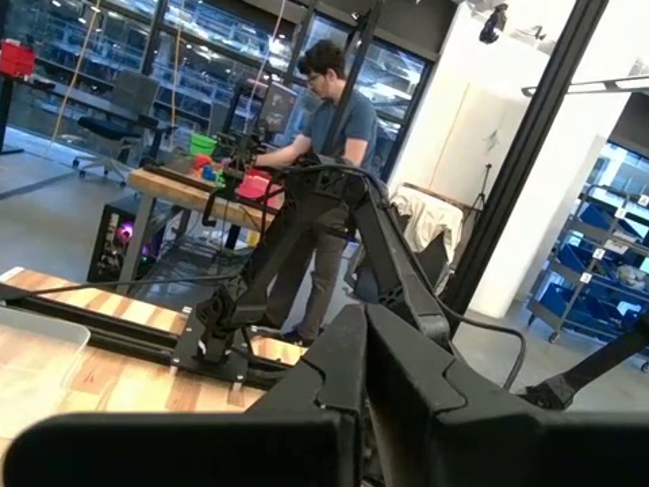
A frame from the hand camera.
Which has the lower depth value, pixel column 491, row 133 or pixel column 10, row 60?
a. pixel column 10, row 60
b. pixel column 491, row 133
a.
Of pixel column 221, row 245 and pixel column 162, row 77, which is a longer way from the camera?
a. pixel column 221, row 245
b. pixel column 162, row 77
b.
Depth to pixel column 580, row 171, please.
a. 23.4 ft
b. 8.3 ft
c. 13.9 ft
c.
